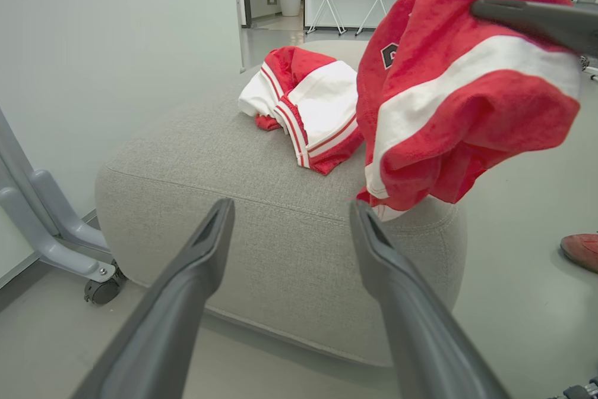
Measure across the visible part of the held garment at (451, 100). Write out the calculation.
Real size ≈ 14.3 cm
Opposite edges: (357, 100), (578, 100)
Size in pixels = 578 − 357 = 221 px
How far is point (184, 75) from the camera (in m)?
0.969
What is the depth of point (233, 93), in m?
0.575
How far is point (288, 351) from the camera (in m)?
0.520
